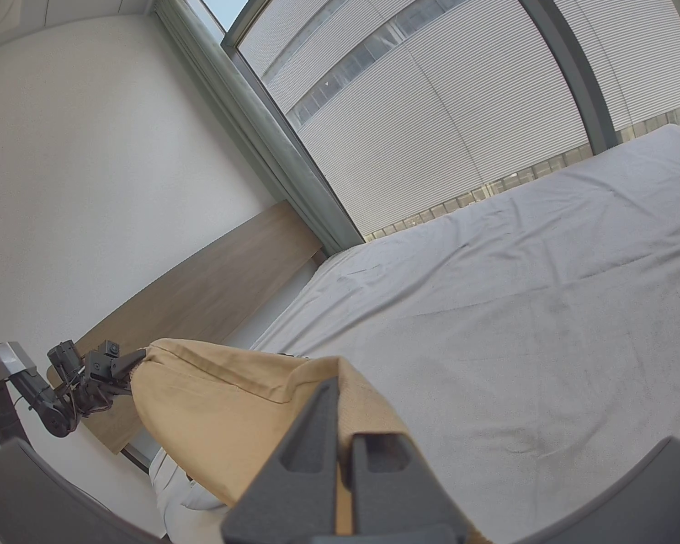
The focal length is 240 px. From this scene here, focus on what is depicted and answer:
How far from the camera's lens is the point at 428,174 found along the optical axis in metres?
1.096

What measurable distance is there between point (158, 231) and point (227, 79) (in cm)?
97.1

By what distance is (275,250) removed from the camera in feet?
4.292

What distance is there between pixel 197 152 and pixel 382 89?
3.581 ft

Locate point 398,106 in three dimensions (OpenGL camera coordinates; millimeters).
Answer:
(291, 817, -999)

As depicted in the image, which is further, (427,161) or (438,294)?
(427,161)

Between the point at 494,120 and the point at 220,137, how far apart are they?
1.554 meters

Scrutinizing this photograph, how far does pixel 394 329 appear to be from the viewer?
580 millimetres

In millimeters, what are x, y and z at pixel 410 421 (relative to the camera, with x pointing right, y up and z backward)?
(113, -243, -341)

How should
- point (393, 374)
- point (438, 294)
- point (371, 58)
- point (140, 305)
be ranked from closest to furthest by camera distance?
point (393, 374)
point (438, 294)
point (140, 305)
point (371, 58)

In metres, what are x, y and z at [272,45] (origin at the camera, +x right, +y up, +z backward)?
(-0.424, 1.386, -1.056)

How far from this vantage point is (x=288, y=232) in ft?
4.604

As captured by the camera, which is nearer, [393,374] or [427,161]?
[393,374]

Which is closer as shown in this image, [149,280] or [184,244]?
[149,280]

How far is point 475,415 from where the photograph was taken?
0.930 ft

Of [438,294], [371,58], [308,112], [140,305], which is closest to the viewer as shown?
[438,294]

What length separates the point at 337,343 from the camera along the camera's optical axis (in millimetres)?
671

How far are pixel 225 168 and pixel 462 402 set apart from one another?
1.544 m

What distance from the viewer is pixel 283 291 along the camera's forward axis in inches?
51.99

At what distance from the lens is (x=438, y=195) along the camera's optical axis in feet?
3.674

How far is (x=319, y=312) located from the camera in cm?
92.0

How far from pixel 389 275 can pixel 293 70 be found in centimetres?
132.9

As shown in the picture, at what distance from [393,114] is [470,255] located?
0.852m
